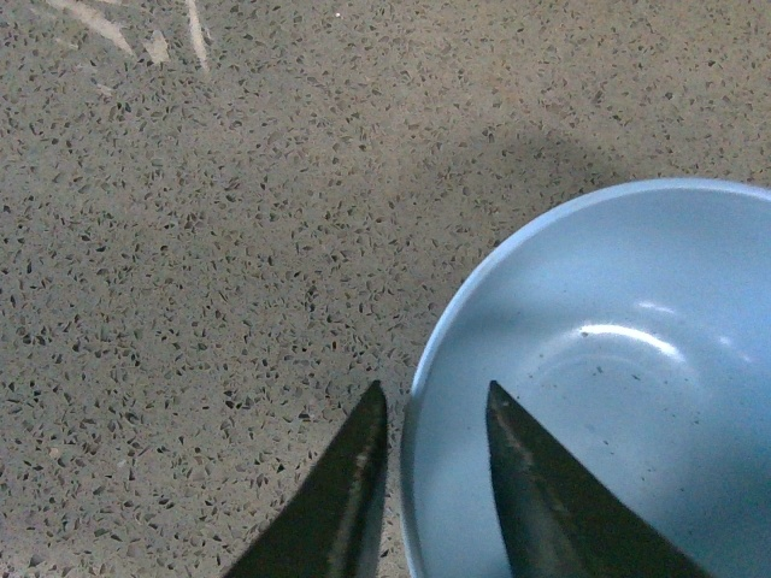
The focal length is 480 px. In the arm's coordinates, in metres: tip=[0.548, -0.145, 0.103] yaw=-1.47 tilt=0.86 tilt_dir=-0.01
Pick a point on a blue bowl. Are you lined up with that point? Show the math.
Blue bowl: pixel (602, 385)
Spot straight below the gripper: (427, 397)
Offset right in the picture ≈ 0.065 m
Offset up in the picture ≈ 0.010 m
Picture right, in the arm's axes = (cos(yaw), sin(yaw)) = (cos(-1.47), sin(-1.47)) = (0.101, -0.995)
Picture up, in the arm's axes = (-sin(yaw), cos(yaw)) = (0.995, 0.101)
Move = offset right × picture right + offset up × picture up = 0.065 × (0.101, -0.995) + 0.010 × (0.995, 0.101) = (0.017, -0.064) m
Target = tip + move = (0.548, -0.145) + (0.017, -0.064) = (0.565, -0.209) m
Distance to move = √(0.017² + (-0.064)²) = 0.066 m
Lined up (within 0.02 m)? 0.066 ≥ 0.02, so no
